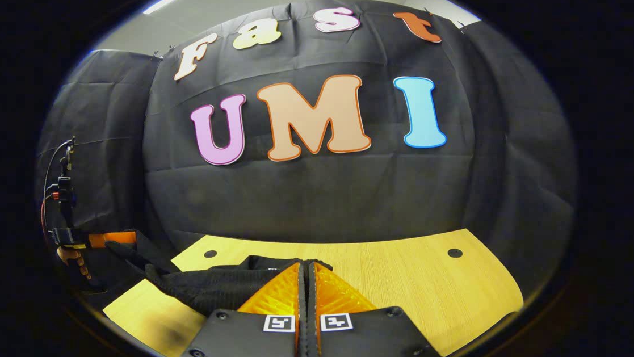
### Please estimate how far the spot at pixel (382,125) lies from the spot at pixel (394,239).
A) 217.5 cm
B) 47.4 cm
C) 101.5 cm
B) 47.4 cm

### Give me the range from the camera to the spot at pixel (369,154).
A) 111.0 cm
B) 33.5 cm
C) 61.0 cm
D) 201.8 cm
C) 61.0 cm

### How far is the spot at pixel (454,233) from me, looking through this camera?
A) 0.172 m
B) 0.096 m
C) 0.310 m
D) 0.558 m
D) 0.558 m

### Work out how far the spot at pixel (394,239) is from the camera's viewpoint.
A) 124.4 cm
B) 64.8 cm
B) 64.8 cm

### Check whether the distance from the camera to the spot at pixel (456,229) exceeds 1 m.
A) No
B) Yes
A) No

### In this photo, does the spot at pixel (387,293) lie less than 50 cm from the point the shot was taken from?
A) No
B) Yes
B) Yes

